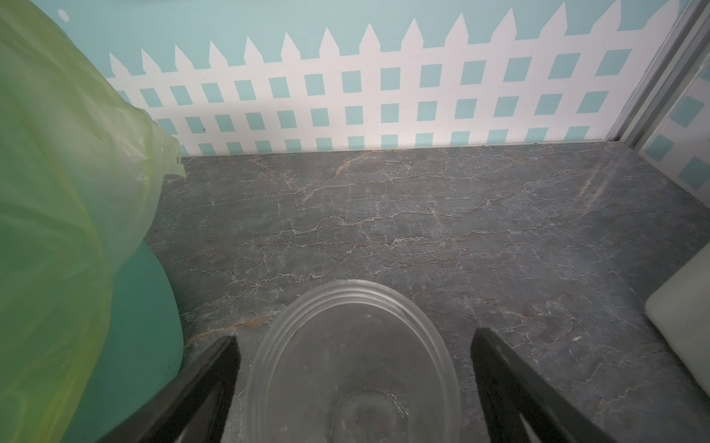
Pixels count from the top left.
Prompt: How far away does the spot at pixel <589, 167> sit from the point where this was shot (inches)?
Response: 13.0 inches

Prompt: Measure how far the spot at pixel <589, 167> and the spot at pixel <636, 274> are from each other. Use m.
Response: 0.166 meters

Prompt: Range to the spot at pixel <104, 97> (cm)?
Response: 15.5 centimeters

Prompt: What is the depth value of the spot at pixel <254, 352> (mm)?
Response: 208 millimeters

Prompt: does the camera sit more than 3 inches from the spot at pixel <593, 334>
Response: Yes

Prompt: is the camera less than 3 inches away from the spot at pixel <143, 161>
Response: No

